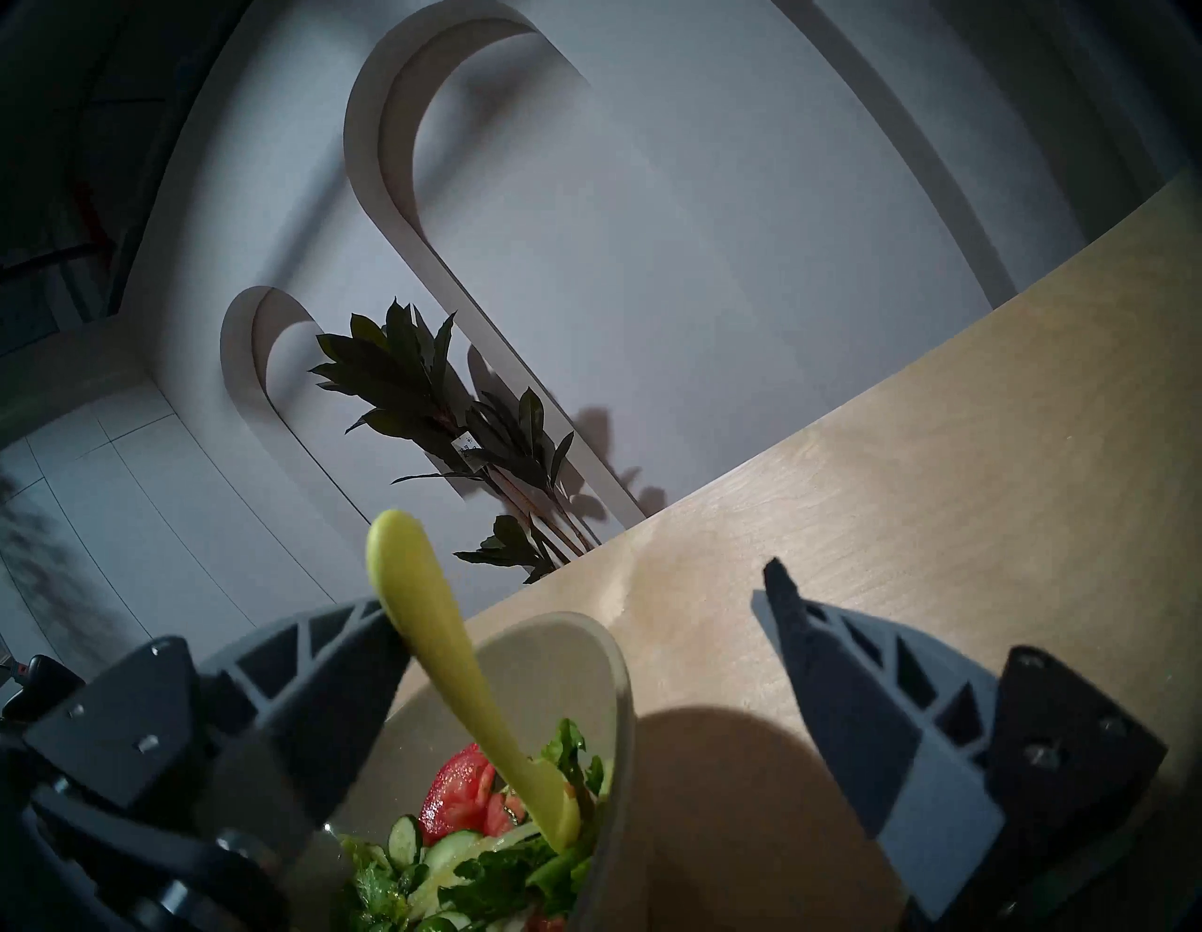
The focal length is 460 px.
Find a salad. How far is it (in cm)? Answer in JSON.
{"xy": [469, 862], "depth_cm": 13.7}
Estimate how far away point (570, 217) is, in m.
1.448
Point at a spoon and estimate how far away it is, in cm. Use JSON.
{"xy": [557, 813], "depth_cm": 13.8}
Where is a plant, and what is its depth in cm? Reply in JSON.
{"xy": [394, 367], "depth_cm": 135.5}
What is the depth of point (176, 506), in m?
1.931
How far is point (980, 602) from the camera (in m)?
0.160
